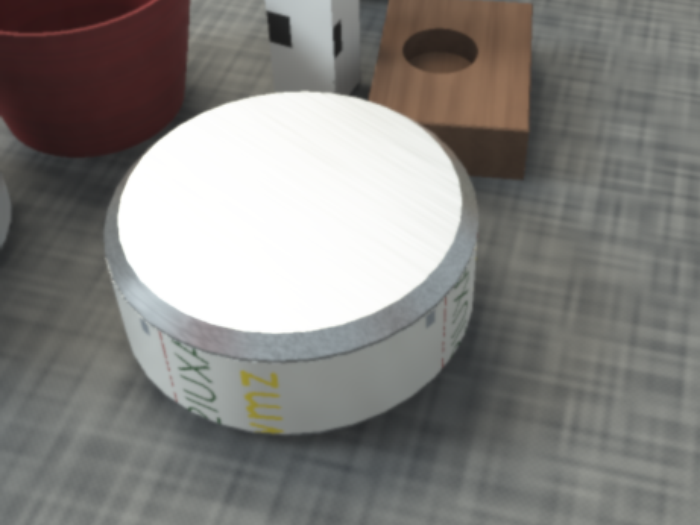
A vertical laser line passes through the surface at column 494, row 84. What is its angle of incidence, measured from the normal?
0 deg
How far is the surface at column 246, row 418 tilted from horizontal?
90 deg
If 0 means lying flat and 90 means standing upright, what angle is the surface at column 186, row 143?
0 deg
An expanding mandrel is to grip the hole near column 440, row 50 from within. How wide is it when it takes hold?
2.2 cm
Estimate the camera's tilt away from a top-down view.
42 deg
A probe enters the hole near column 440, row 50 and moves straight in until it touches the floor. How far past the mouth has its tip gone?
0.9 cm
